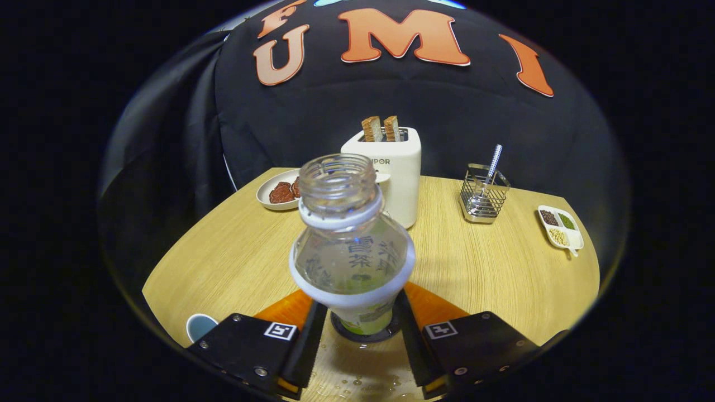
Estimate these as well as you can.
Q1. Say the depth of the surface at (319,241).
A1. 8.1 centimetres

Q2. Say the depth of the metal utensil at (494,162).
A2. 30.7 centimetres

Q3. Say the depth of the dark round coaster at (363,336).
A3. 15.6 centimetres

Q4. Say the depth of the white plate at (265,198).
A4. 44.5 centimetres

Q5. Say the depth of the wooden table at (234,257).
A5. 29.0 centimetres

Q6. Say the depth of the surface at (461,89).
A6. 32.5 centimetres

